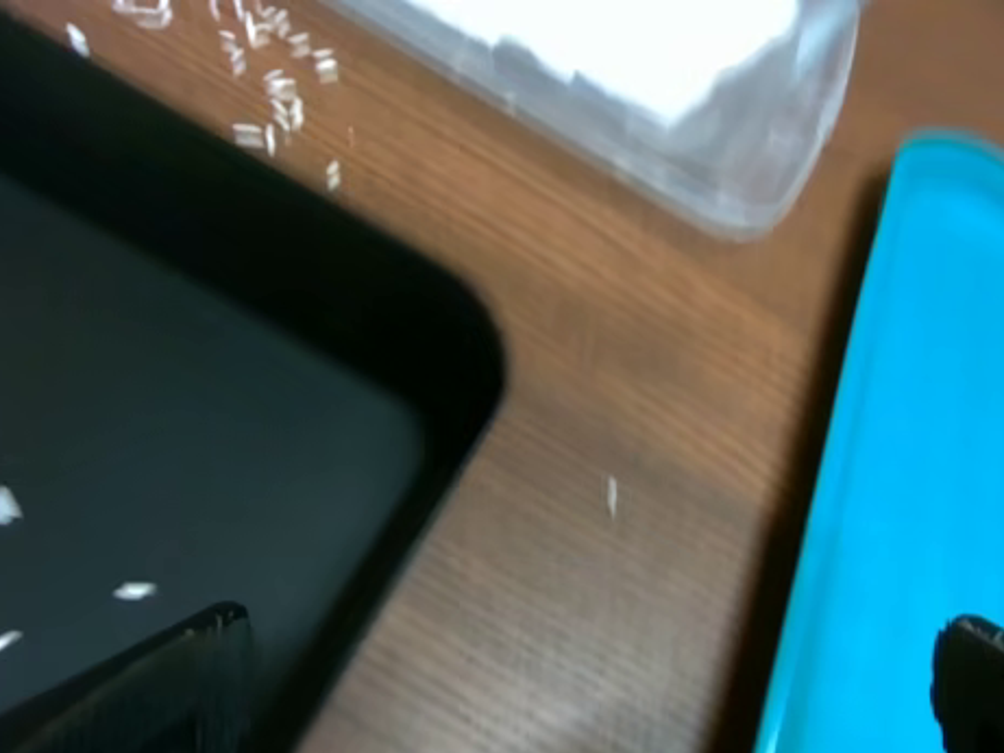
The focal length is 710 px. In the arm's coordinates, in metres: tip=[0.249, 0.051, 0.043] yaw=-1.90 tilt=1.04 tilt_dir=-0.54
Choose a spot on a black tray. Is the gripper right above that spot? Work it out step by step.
Black tray: pixel (210, 368)
Spot straight below the gripper: (500, 701)
Gap right in the image ≈ -0.070 m
Gap up in the image ≈ 0.064 m
Image right, in the arm's axes = (cos(yaw), sin(yaw)) = (cos(-1.90), sin(-1.90)) = (-0.323, -0.946)
Image up, in the arm's axes = (-sin(yaw), cos(yaw)) = (0.946, -0.323)
Move = gap right × image right + gap up × image up = -0.070 × (-0.323, -0.946) + 0.064 × (0.946, -0.323) = (0.083, 0.046) m
Goal = tip + move = (0.249, 0.051) + (0.083, 0.046) = (0.332, 0.097) m
Distance to move = √(0.083² + 0.046²) = 0.095 m
Lined up (within 0.02 m)? 0.095 ≥ 0.02, so no
